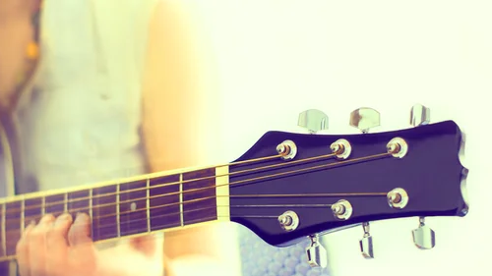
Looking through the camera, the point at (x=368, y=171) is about 859 mm away.
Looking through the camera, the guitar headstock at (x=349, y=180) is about 868 mm away.
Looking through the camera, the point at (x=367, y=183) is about 859 mm away.
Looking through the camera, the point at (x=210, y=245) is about 1009 mm away.
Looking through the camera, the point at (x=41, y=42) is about 1136 mm away.
